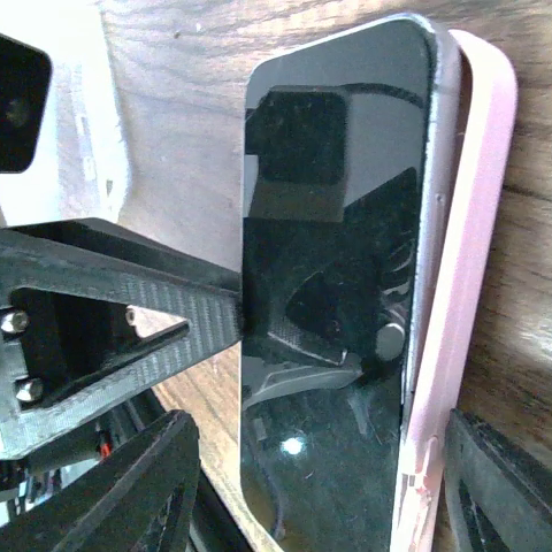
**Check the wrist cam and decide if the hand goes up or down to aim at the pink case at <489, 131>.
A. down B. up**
B

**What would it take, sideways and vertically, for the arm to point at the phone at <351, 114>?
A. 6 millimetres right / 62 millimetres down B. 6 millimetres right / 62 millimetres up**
B

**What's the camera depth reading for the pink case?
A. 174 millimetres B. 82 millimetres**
B

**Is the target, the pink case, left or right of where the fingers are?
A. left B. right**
B

